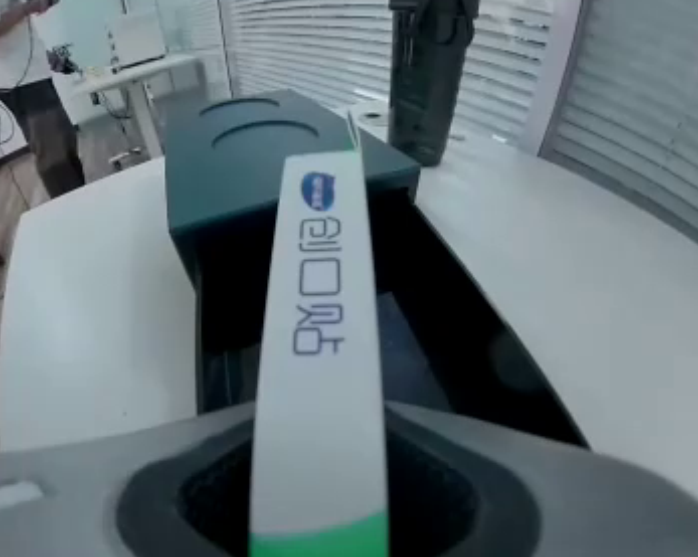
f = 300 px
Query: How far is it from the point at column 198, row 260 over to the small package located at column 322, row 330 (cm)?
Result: 8.7 cm or so.
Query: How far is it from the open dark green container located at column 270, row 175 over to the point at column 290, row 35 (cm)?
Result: 75.4 cm or so.
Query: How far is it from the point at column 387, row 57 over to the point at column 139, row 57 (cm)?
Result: 154.6 cm or so.
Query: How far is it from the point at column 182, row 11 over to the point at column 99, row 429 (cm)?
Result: 181.7 cm or so.
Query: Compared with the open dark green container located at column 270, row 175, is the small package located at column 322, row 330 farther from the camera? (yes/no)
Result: no
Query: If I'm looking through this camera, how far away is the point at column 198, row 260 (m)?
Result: That's 0.143 m.
